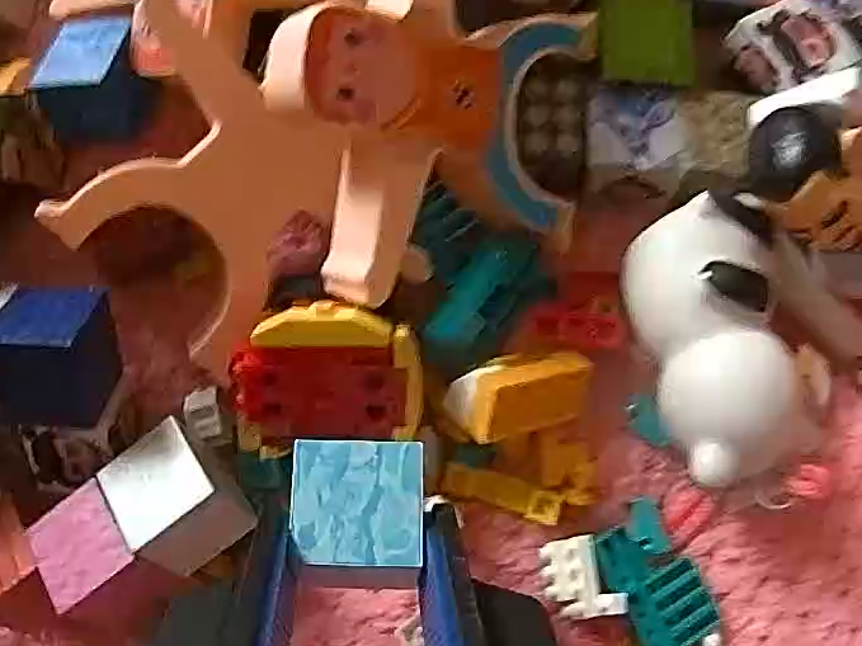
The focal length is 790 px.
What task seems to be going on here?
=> A gripper seems to be picking up or placing a light blue cube among scattered toys.
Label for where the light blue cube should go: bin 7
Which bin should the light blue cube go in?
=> Bin 7
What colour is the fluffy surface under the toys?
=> Pink
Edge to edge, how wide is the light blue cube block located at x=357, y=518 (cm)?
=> 2.1 centimetres
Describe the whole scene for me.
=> Many toys are scattered over a fluffy pink surface, including coloured cubes, plastic building pieces and a white-and-black toy animal. A large flat wooden figure with a painted face lies near the top. At the bottom, a gripper with blue-lined jaws is around a light blue cube.
